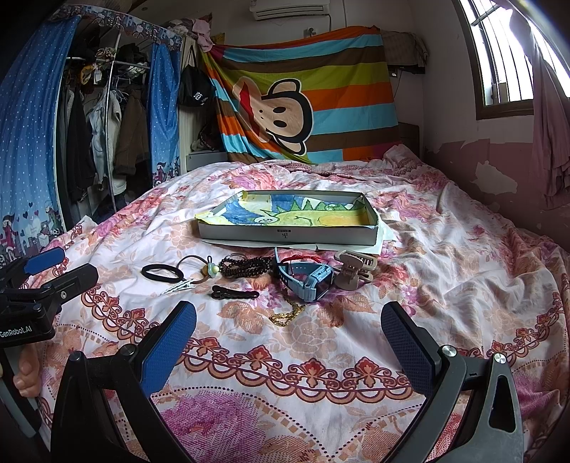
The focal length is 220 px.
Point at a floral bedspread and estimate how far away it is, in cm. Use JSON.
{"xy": [319, 389], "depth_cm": 14.6}
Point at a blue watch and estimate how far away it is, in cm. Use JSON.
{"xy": [319, 279], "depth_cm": 26.1}
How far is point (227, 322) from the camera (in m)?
0.22
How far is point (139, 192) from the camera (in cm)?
124.4
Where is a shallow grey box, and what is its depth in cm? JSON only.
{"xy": [363, 235], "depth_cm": 36.1}
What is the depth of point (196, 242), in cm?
40.8
